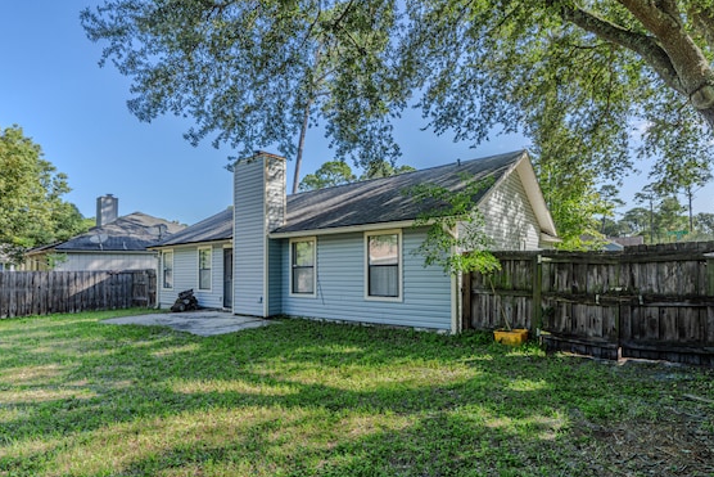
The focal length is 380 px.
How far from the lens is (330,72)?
738 cm

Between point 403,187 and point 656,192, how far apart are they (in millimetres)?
5895

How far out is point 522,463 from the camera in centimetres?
273

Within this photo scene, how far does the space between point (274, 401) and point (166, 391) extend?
1.46 metres

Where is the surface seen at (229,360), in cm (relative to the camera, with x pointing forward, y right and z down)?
(593, -204, 194)

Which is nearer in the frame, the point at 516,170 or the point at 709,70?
the point at 709,70

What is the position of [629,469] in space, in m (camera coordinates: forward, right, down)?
(2.64, 1.89, 1.60)

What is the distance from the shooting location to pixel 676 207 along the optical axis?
3822 centimetres

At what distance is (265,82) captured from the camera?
667cm

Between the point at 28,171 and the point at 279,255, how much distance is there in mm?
15151

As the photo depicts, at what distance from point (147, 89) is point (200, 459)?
239 inches

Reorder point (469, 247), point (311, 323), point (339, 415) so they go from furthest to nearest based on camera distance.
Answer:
1. point (311, 323)
2. point (469, 247)
3. point (339, 415)

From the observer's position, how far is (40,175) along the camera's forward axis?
21502 mm

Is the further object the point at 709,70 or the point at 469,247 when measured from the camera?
the point at 469,247

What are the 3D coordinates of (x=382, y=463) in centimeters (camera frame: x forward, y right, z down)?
(277, 18, 166)

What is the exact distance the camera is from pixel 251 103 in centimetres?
696

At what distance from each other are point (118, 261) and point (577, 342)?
67.2ft

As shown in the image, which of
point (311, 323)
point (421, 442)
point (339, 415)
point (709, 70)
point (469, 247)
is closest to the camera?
point (421, 442)

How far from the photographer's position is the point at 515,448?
297 centimetres

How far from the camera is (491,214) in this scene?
896 centimetres

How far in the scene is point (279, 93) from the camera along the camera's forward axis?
6913 millimetres

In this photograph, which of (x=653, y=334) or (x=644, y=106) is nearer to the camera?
(x=653, y=334)

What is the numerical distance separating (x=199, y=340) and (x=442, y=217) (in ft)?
17.8
